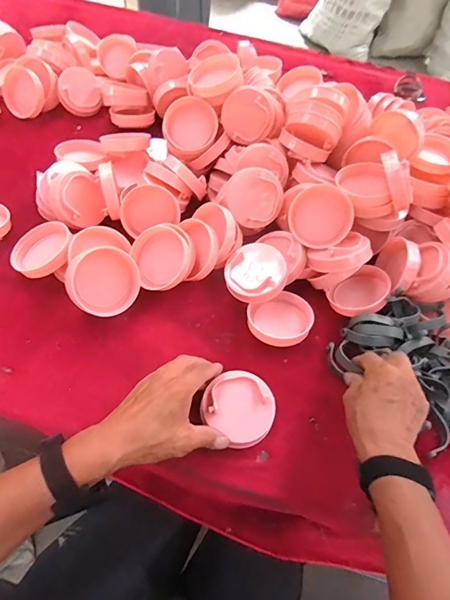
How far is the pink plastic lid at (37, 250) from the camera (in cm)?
55.1
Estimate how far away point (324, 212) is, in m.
0.562
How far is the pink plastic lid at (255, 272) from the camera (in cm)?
55.8
